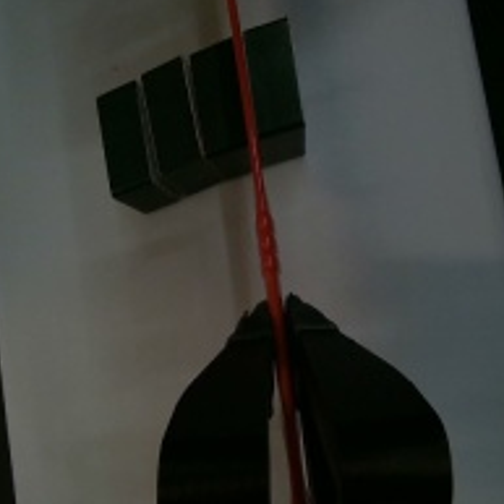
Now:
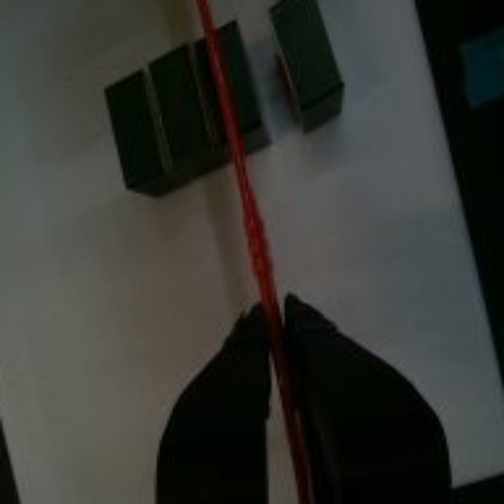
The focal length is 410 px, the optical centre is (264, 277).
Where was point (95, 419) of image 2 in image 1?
[105, 420]
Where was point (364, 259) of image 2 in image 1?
[405, 287]
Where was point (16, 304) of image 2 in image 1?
[35, 288]
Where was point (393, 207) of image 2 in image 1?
[439, 237]
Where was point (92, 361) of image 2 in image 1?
[108, 358]
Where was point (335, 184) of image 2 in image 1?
[379, 205]
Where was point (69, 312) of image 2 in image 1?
[89, 303]
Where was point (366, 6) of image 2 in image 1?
[423, 31]
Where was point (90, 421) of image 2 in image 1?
[99, 422]
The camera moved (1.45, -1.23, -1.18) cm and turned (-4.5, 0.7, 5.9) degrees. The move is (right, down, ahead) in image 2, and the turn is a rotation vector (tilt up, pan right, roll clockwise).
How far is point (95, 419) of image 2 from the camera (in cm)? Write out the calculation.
In image 1: (105, 420)
Lens distortion: small, but non-square pixels can throw off triangulation
Depth ~ 23.9 cm
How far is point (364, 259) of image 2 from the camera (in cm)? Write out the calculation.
In image 1: (405, 287)
Lens distortion: small
Corrected for the turn = (405, 287) rotated by (4.5, -0.7, -5.9) degrees = (398, 241)
Parallax in x = 398 - 364 = 34 px
Pixels from centre = 398 - 264 = 134 px
Depth = (focal length * move right - pixels from centre * move ahead) / parallax = (410 * 1.45 - 134 * (-1.18)) / 34 = (594.5 - (-158.12)) / 34 = 752.62 / 34 = 22.1 cm
